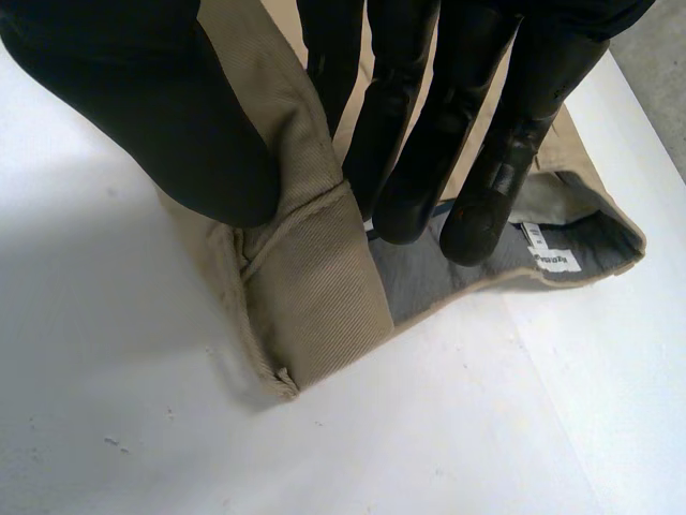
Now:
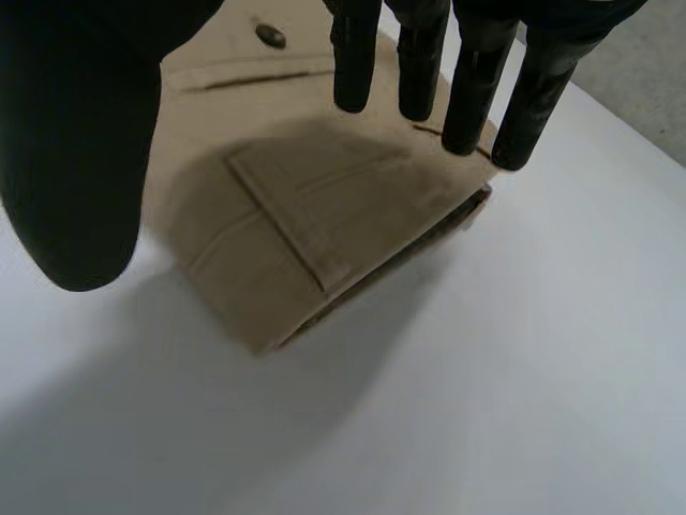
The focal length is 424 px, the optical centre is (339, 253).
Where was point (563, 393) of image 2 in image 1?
[590, 479]
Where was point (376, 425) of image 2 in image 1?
[455, 451]
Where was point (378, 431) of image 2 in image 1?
[455, 457]
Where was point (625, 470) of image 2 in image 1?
out of view
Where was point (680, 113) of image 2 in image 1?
out of view
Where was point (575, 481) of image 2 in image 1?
out of view
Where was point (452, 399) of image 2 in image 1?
[510, 451]
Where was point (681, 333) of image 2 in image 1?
out of view
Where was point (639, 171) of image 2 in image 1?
out of view
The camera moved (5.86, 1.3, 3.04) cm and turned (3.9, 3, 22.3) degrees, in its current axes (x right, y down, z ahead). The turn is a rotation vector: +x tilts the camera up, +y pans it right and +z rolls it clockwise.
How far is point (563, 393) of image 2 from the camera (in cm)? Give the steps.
In image 1: (590, 479)
Lens distortion: small
With the camera's turn undone = (590, 479) rotated by (-3.9, -3, -22.3) degrees = (640, 399)
Disparity in x = 640 − 563 = 77 px
Pixels from centre = 640 − 339 = 301 px
Depth = (focal length × move right − pixels from centre × move ahead) ÷ disparity = (424 × 5.86 − 301 × 3.04) ÷ 77 = (2484.64 − 915.04) ÷ 77 = 1569.6 ÷ 77 = 20.4 cm
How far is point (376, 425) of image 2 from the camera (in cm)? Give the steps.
In image 1: (455, 451)
Lens distortion: small
With the camera's turn undone = (455, 451) rotated by (-3.9, -3, -22.3) degrees = (508, 427)
Disparity in x = 508 − 376 = 132 px
Pixels from centre = 508 − 339 = 169 px
Depth = (focal length × move right − pixels from centre × move ahead) ÷ disparity = (424 × 5.86 − 169 × 3.04) ÷ 132 = (2484.64 − 513.76) ÷ 132 = 1970.88 ÷ 132 = 14.9 cm
